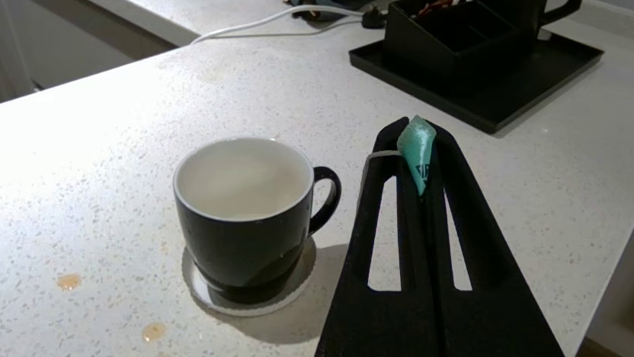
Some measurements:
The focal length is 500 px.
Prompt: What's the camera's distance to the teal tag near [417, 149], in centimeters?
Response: ~10.4 cm

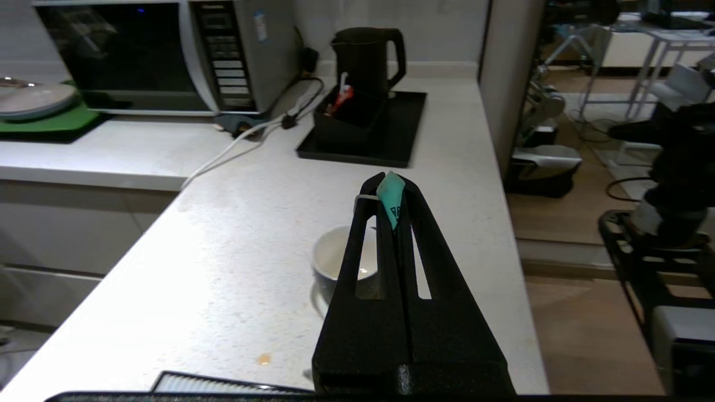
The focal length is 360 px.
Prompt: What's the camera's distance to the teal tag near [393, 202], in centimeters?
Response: ~10.2 cm

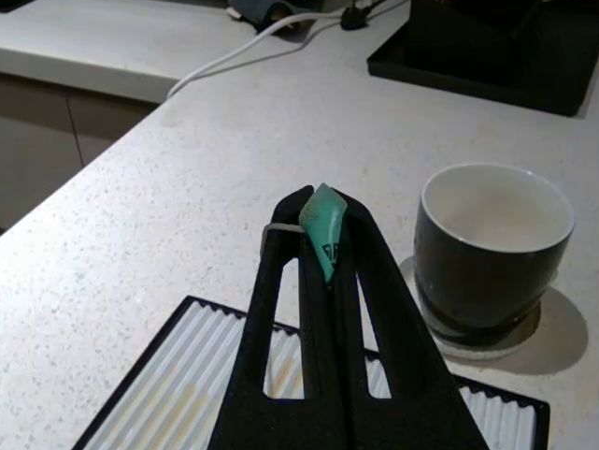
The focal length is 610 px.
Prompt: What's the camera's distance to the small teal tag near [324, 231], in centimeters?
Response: ~10.3 cm

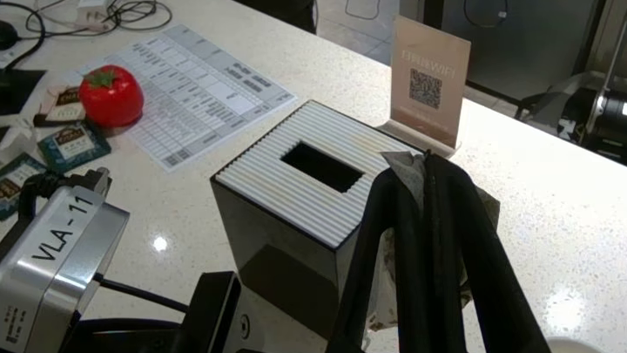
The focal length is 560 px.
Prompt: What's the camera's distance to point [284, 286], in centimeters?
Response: ~51.8 cm

